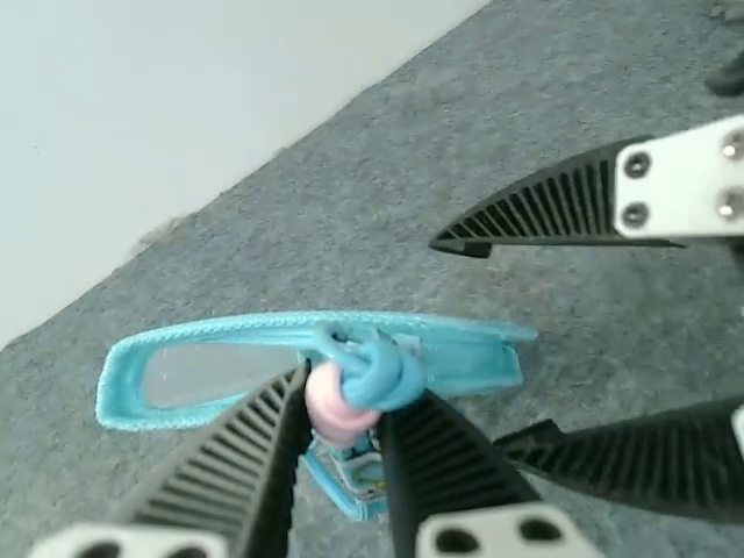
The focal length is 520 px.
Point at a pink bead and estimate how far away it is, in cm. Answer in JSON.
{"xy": [340, 423], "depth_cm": 10.5}
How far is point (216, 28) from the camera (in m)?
0.42
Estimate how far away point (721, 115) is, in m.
0.34
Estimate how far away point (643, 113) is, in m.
0.36
